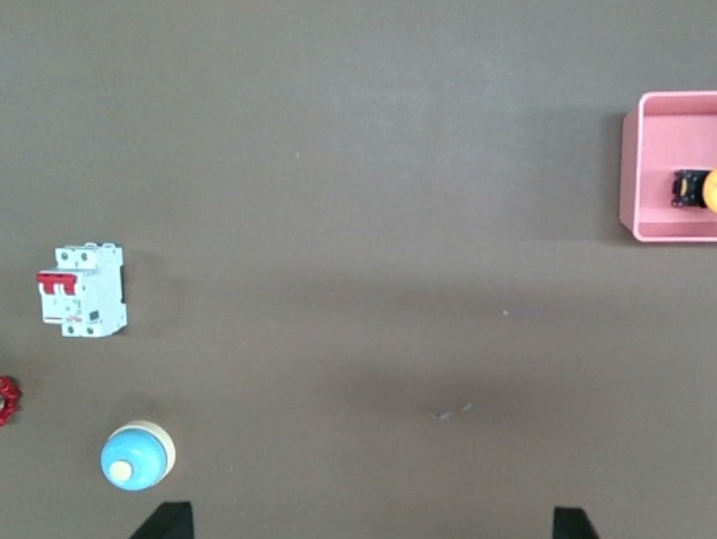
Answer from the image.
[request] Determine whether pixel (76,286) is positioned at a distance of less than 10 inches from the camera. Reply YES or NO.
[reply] NO.
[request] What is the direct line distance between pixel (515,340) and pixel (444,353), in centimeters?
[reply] 6.5 centimeters.
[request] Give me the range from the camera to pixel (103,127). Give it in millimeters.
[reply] 569 millimeters.
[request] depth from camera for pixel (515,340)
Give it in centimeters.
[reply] 53.8 centimeters.
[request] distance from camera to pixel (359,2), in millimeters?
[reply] 521 millimeters.
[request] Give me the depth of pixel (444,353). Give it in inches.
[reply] 21.6 inches.
